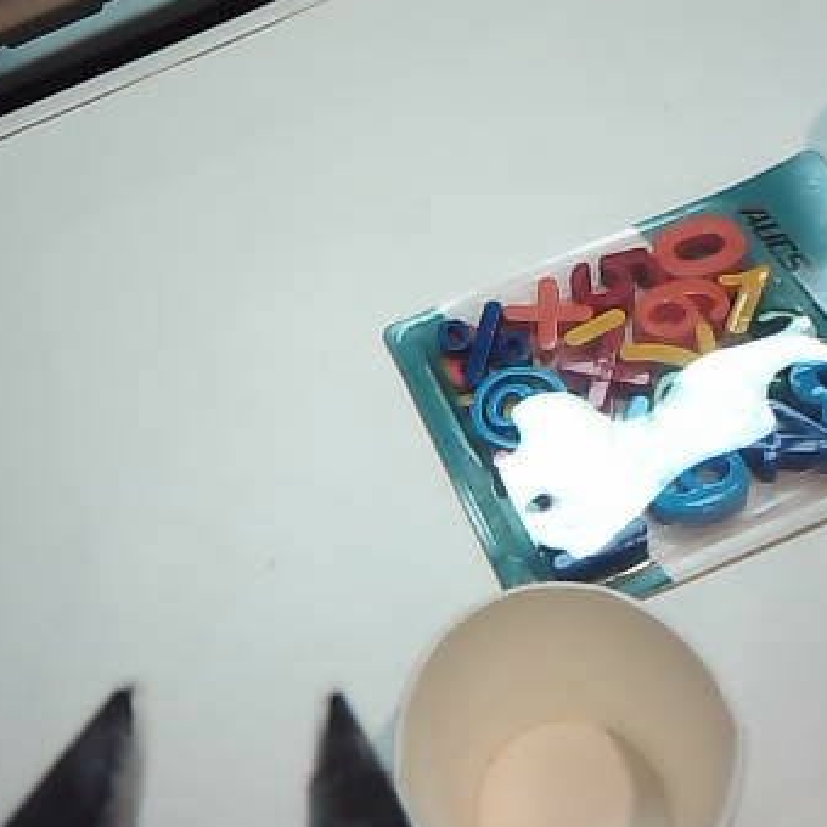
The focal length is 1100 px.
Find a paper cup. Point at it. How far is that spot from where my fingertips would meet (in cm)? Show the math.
Where the fingertips would meet: pixel (226, 737), depth ≈ 9.5 cm
Paper cup: pixel (565, 730), depth ≈ 31.7 cm
Forward = object depth - fingertip depth = 31.7 - 9.5 = 22.2 cm
Right of the fingertips ≈ 7.5 cm
Down from the fingertips ≈ 8.7 cm
Straight-line distance = √(forward² + right² + down²) = √(22.2² + 7.5² + 8.7²) = 25.0 cm
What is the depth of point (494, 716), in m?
0.30
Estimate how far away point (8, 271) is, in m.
0.47
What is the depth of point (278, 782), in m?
0.33
